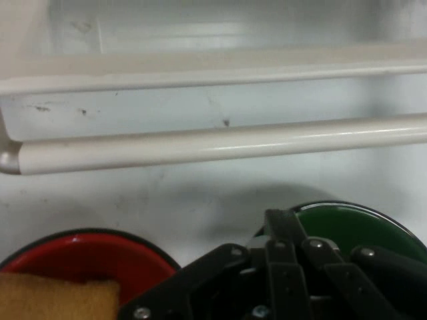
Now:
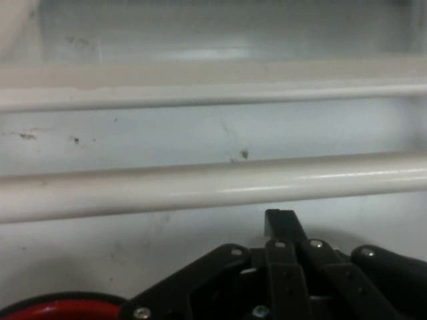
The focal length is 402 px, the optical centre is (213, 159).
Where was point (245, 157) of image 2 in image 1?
[227, 125]
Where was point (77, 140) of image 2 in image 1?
[84, 111]
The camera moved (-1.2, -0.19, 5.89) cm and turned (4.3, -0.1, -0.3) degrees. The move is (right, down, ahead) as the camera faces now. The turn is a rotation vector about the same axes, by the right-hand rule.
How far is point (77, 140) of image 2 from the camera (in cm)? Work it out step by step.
Match in image 1: (84, 111)
Lens distortion: small
Without the rotation = (84, 111) rotated by (-4.3, 0.1, 0.3) degrees = (86, 141)
Disparity in x = 86 - 77 = 9 px, too small to triangulate
Depth by eye ~ 29.9 cm
